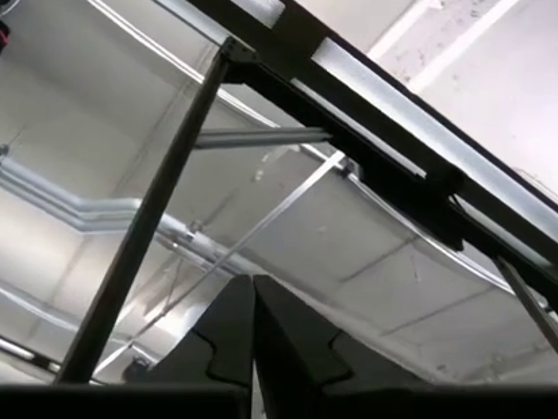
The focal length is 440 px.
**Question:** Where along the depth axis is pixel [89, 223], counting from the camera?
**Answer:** 101.2 inches

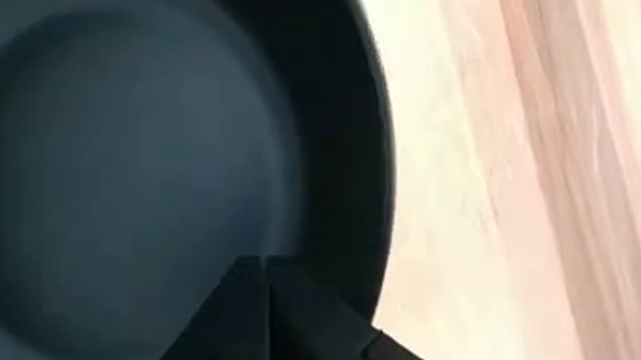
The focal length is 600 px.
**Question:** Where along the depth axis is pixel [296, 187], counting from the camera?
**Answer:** 6.9 inches

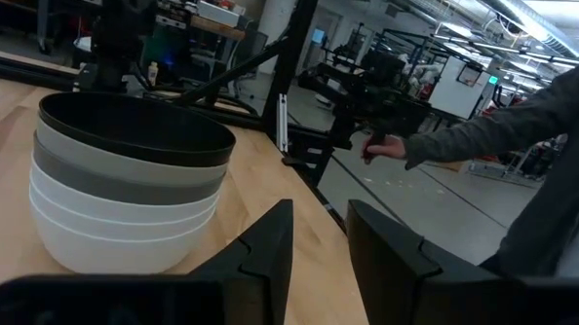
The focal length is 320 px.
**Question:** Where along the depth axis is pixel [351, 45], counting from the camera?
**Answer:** 201.6 inches

